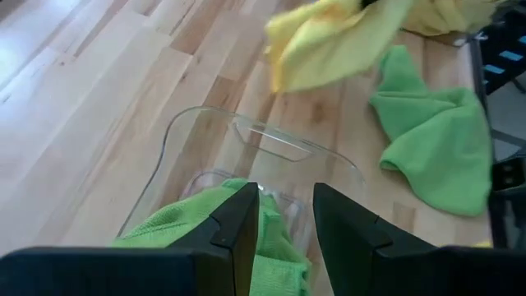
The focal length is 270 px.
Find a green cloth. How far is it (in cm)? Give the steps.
Pixel: (433, 120)
Opposite edges: (372, 96), (490, 174)
Size in the image = sqrt((490 - 372)^2 + (174 - 96)^2) = 141 px
Physical size: about 18.5 cm
Depth = focal length * physical size / size in the image = 270 * 18.5 / 141 = 35.4 cm
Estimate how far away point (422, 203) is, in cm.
33.9
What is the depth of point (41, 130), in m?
0.301
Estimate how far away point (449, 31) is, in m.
0.485
